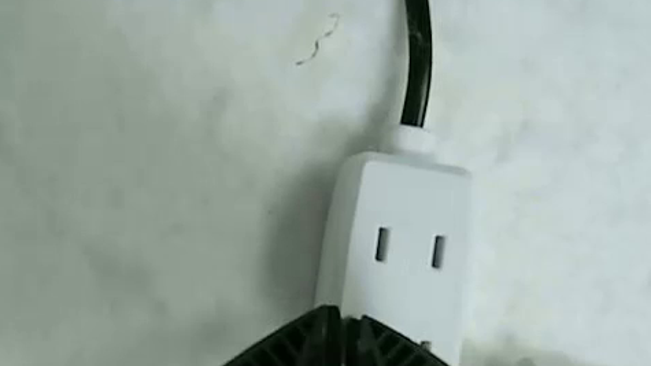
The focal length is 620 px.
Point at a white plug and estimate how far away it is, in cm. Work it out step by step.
Position in the image: (395, 261)
Endpoints: (325, 231), (467, 251)
Span in the image = √((467 - 325)² + (251 - 231)²) = 143 px
True span ≈ 3.6 cm
Distance from the camera = focal length × true span / span in the image = 620 × 3.6 / 143 = 15.6 cm
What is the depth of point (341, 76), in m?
0.153
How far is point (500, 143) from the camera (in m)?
0.171
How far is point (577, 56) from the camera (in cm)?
17.2
